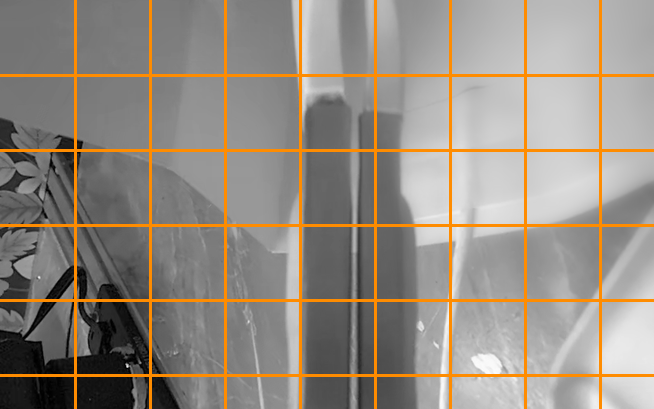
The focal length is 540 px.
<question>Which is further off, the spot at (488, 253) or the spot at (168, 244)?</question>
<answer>the spot at (168, 244)</answer>
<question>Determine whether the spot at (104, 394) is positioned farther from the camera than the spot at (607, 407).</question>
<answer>yes</answer>
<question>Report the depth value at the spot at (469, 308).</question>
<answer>0.219 meters</answer>
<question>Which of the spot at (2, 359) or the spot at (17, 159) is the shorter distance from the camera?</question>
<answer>the spot at (2, 359)</answer>
